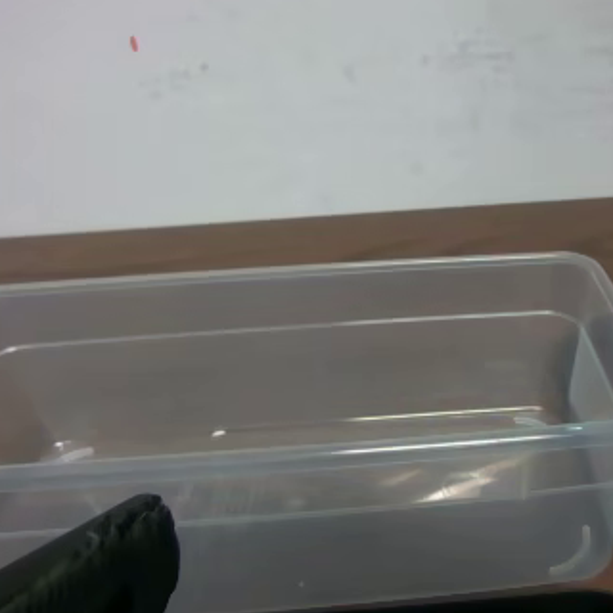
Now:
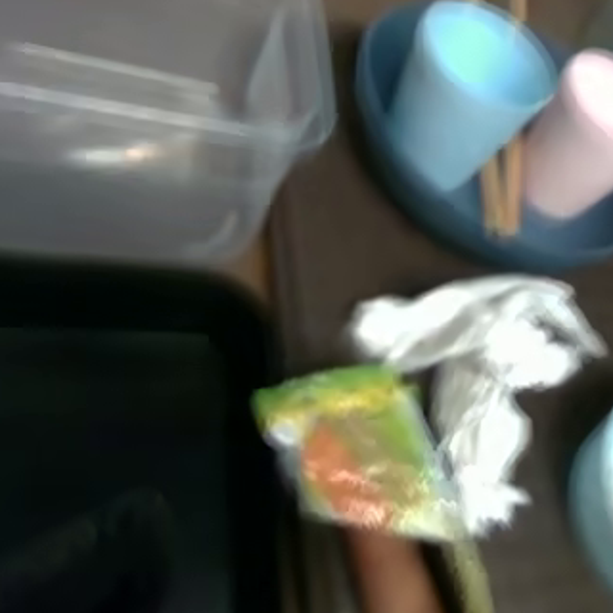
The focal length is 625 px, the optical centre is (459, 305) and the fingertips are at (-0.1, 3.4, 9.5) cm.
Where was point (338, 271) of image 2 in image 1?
out of view
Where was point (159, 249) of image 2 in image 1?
[525, 577]
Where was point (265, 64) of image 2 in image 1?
[580, 370]
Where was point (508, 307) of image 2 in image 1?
out of view
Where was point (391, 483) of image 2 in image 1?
out of view
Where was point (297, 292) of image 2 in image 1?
out of view
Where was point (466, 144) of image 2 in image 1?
out of view
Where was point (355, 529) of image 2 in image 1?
out of view
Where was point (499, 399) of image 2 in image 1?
out of view
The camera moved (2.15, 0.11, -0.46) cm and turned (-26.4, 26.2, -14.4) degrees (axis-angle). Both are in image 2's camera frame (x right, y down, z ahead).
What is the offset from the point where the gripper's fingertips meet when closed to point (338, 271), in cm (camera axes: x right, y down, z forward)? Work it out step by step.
Match in image 1: out of view, so can't triangulate
Depth ~ 31.7 cm
Right of the camera = (x - centre x) * depth / focal length = (338 - 459) * 31.7 / 625 = -6.1 cm
Down from the camera = (y - centre y) * depth / focal length = (271 - 305) * 31.7 / 625 = -1.7 cm
From the fingertips = (right, down, depth) - fingertips = (-6.1, -1.7, 31.7) - (-0.1, 3.4, 9.5) = (-6.0, -5.1, 22.2) cm
Would the fingertips close on that exact spot? no
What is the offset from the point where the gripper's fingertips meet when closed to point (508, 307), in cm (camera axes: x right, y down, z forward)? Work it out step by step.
Match in image 1: out of view, so can't triangulate
Depth ~ 26.6 cm
Right of the camera = (x - centre x) * depth / focal length = (508 - 459) * 26.6 / 625 = 2.1 cm
Down from the camera = (y - centre y) * depth / focal length = (307 - 305) * 26.6 / 625 = 0.1 cm
From the fingertips = (right, down, depth) - fingertips = (2.1, 0.1, 26.6) - (-0.1, 3.4, 9.5) = (2.2, -3.3, 17.1) cm
Would the fingertips close on that exact spot? no
